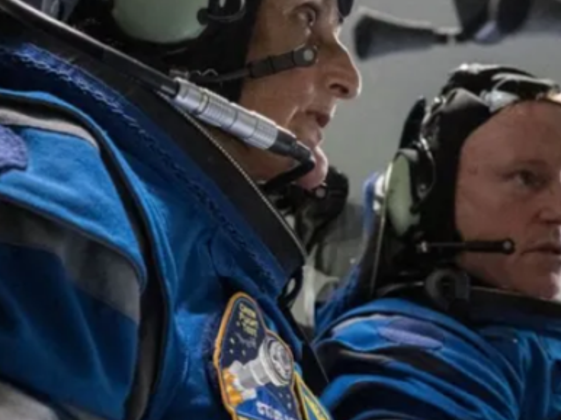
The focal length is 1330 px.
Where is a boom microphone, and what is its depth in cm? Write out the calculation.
Position in the image: (268, 64)
Edges: (195, 80), (319, 53)
Apparent size = sqrt((319 - 195)^2 + (80 - 53)^2) = 127 px
True size: about 9.4 cm
Depth = focal length * true size / apparent size = 1330 * 9.4 / 127 = 98.4 cm
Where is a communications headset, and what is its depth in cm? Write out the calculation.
Position in the image: (438, 175)
Edges: (401, 253), (529, 77)
Apparent size = sqrt((529 - 401)^2 + (253 - 77)^2) = 218 px
True size: about 23.1 cm
Depth = focal length * true size / apparent size = 1330 * 23.1 / 218 = 140.9 cm
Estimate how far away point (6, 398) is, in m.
0.69
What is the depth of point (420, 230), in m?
1.40
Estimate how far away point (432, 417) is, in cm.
115.6
